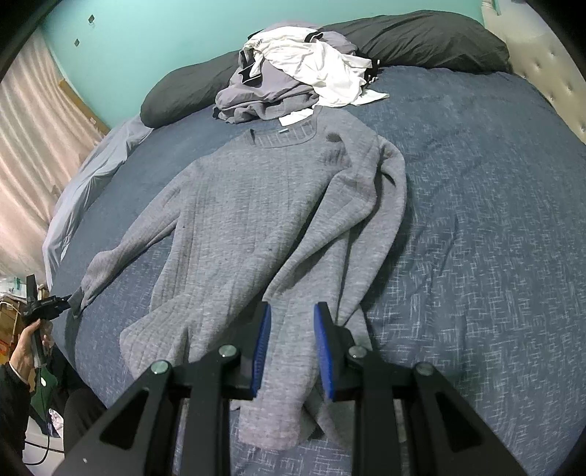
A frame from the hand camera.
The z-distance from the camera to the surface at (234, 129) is fifty-seven centimetres.
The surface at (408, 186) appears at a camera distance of twenty-nine centimetres.
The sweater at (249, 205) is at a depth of thirty-six centimetres.
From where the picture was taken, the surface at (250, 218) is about thirty-four centimetres away.
